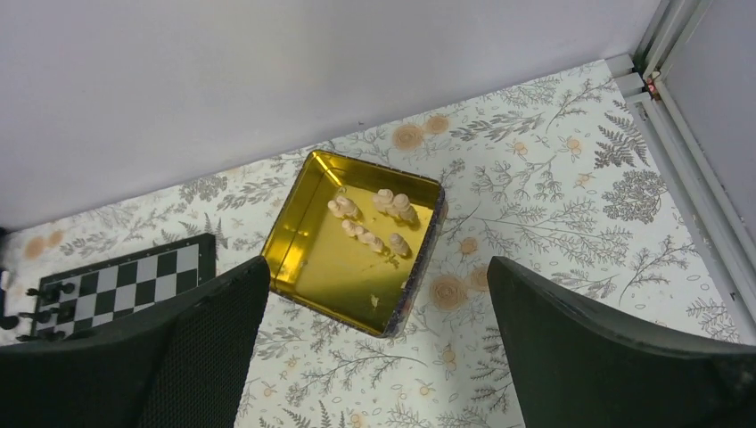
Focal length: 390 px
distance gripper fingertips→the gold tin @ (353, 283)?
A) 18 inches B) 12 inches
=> B
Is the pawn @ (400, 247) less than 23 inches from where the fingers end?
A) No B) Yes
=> B
